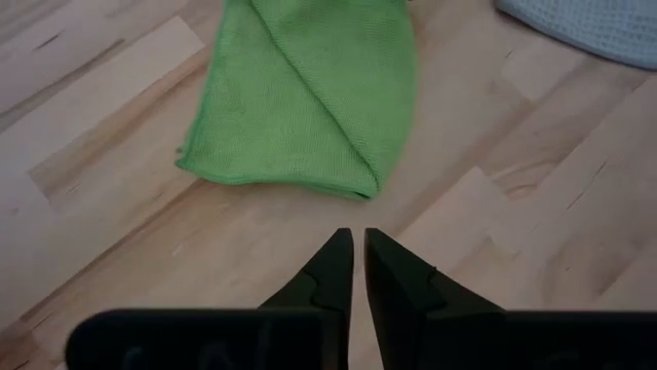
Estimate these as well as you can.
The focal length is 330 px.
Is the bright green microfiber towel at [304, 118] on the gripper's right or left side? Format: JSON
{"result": "left"}

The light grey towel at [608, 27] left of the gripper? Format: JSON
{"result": false}

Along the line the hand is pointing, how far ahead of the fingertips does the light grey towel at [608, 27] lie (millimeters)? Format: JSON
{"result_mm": 237}

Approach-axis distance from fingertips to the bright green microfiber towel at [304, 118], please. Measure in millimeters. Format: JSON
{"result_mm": 172}

